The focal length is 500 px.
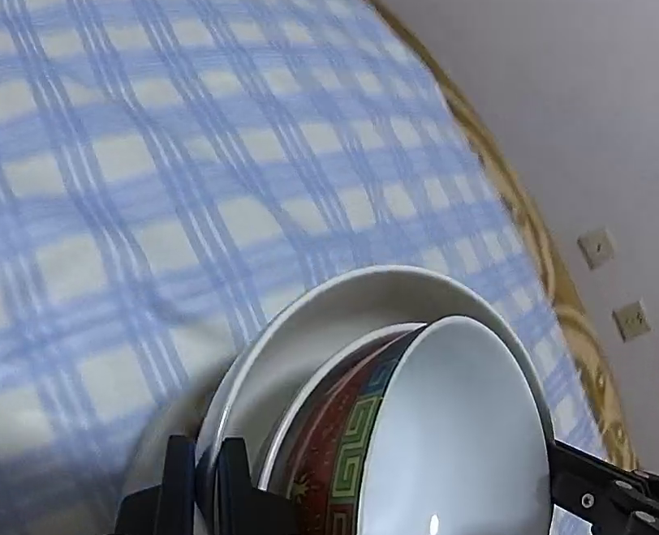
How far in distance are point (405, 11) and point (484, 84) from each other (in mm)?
309

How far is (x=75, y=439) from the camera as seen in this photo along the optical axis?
18.3 cm

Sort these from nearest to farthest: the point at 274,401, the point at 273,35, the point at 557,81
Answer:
1. the point at 274,401
2. the point at 273,35
3. the point at 557,81

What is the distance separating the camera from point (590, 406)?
47.8 cm

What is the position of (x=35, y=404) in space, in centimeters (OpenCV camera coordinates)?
(-12.2, 5.7, 17.8)

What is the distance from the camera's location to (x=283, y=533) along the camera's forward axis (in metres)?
0.080

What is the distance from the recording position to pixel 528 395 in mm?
162

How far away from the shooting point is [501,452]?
163 mm

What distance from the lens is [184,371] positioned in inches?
8.87

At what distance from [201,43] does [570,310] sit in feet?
1.523

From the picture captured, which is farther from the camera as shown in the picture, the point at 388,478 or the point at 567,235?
the point at 567,235

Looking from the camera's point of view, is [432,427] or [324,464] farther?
[432,427]

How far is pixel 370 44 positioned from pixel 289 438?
0.452 meters

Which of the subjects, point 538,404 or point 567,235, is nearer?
point 538,404

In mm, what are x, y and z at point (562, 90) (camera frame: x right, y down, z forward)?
(590, -437, 1087)

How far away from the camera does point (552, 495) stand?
0.156 m

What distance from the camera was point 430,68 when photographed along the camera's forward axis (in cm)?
57.0

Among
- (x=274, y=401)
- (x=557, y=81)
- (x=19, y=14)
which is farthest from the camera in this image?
(x=557, y=81)

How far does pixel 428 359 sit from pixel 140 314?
0.138 metres

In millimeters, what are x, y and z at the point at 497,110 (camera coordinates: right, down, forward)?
(453, -409, 1217)

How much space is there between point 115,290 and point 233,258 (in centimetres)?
6.5

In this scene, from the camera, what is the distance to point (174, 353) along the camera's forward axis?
22.5cm

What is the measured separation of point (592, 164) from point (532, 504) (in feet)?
3.787
